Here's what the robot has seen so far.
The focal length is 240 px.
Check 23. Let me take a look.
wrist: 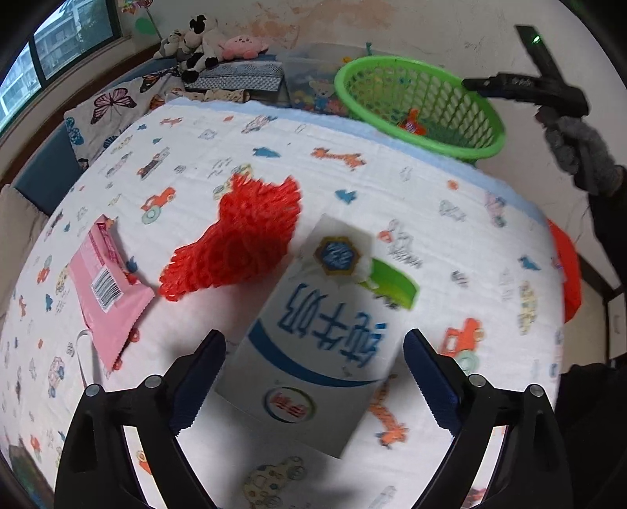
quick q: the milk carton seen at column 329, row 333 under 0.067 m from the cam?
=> no
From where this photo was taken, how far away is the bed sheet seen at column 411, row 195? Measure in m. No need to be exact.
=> 0.20
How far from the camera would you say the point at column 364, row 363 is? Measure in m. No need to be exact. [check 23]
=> 0.13
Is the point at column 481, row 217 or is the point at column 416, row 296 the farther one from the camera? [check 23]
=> point at column 481, row 217
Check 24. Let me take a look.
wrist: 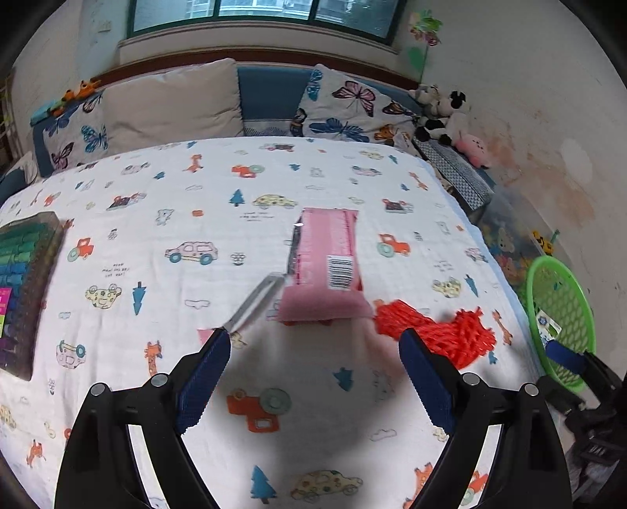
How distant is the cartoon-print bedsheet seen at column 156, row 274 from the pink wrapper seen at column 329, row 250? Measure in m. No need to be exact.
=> 0.16
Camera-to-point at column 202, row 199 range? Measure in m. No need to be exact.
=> 0.26
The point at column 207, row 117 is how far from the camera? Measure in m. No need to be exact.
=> 0.74
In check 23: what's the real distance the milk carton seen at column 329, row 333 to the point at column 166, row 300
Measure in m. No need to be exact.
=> 0.12
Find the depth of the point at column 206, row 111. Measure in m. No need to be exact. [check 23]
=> 0.29
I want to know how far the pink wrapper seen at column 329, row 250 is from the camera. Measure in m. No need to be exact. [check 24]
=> 0.21
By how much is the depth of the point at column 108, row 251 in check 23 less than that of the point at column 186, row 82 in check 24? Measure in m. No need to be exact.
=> 0.47
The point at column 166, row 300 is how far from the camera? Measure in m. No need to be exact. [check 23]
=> 0.15
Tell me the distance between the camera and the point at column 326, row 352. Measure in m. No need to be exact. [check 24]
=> 0.18
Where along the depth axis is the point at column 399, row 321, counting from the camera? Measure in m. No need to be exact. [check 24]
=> 0.20
